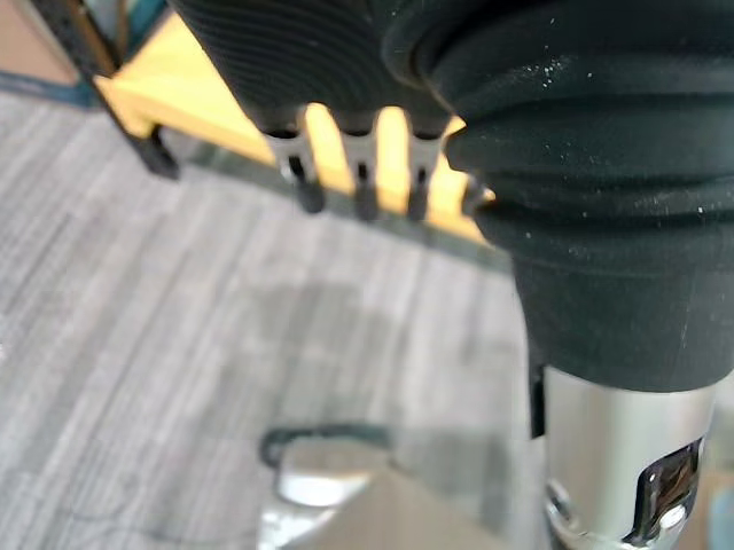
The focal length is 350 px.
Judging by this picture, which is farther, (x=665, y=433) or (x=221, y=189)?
(x=221, y=189)

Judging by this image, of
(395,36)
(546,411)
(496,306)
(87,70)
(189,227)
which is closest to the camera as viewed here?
(395,36)

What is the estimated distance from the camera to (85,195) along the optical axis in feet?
1.858

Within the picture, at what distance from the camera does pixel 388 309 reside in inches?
24.01

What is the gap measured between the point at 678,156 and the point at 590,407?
5.3 centimetres

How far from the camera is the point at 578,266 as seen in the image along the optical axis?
0.062 metres

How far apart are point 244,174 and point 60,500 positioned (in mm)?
540

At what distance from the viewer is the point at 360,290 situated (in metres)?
0.610

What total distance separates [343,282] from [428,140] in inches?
19.25

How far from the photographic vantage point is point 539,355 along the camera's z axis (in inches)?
3.16

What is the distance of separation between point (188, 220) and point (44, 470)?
1.291ft

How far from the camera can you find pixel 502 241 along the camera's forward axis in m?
0.074

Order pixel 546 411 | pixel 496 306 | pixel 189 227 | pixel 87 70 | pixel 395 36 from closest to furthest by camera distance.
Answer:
pixel 395 36
pixel 546 411
pixel 87 70
pixel 189 227
pixel 496 306

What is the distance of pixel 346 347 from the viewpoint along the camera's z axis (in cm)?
57.5

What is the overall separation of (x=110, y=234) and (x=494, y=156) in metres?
0.666

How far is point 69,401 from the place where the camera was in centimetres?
47.3

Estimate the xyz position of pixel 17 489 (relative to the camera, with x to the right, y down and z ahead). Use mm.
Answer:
(-458, 259, 431)

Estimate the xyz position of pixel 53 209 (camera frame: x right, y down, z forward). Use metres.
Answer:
(-0.515, -0.122, 0.549)

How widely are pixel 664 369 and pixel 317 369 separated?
1.719 feet

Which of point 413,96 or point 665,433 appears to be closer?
point 665,433

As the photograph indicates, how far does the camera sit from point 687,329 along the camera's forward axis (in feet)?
0.201

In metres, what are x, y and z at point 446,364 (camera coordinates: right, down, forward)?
(0.119, 0.137, 0.601)

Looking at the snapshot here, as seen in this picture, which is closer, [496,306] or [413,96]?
[413,96]
